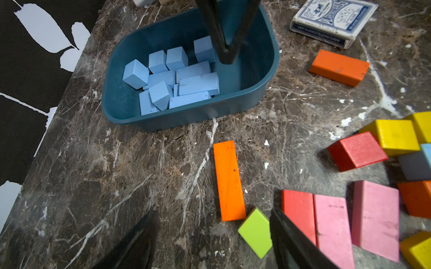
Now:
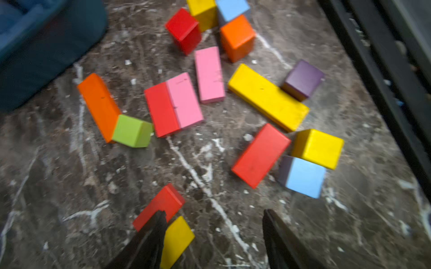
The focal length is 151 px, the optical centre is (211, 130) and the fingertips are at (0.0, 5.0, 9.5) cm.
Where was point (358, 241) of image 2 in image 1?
out of view
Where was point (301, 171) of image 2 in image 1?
out of view
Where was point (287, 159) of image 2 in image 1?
out of view
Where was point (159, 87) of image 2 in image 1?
[303, 197]
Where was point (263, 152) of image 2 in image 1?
out of view
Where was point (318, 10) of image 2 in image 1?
out of view
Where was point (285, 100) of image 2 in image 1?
out of view
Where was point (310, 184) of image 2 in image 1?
out of view
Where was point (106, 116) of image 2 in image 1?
[232, 191]
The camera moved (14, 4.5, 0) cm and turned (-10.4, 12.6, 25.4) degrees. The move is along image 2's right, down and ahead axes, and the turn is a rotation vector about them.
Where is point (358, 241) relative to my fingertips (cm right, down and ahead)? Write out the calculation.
Same point in image 1: out of view, so can't triangulate
Estimated depth ≈ 16.1 cm
Right of the camera ≈ 15.6 cm
Down from the camera ≈ 11.1 cm
From the fingertips = (right, down, depth) - fingertips = (15.6, 11.1, 16.1) - (0.0, 5.0, 9.5) = (15.6, 6.1, 6.6) cm
Between the fingers? no
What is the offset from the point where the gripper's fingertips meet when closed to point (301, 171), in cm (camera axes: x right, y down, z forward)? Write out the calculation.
Same point in image 1: out of view, so can't triangulate
Estimated depth ≈ 14.6 cm
Right of the camera ≈ 8.7 cm
Down from the camera ≈ 3.7 cm
From the fingertips = (right, down, depth) - fingertips = (8.7, 3.7, 14.6) - (0.0, 5.0, 9.5) = (8.7, -1.3, 5.1) cm
Between the fingers? no
